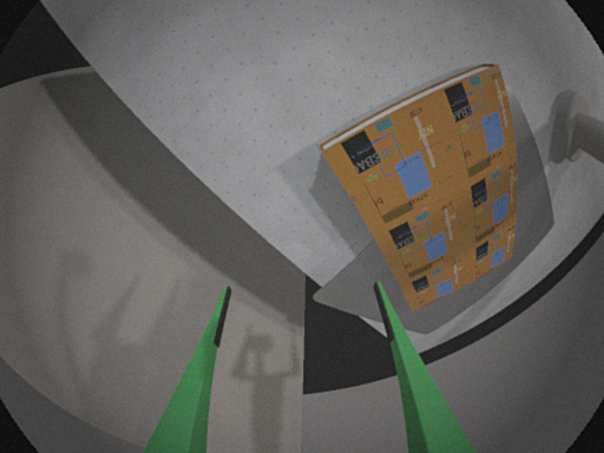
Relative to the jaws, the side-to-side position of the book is 10.1 cm right.
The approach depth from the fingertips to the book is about 4.5 cm.
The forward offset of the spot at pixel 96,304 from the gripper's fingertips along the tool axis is 3.9 cm.
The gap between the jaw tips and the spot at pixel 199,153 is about 12.8 cm.
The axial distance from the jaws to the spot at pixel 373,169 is 4.7 cm.
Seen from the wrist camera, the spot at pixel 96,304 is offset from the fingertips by 37.6 cm left.
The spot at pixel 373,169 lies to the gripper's right.
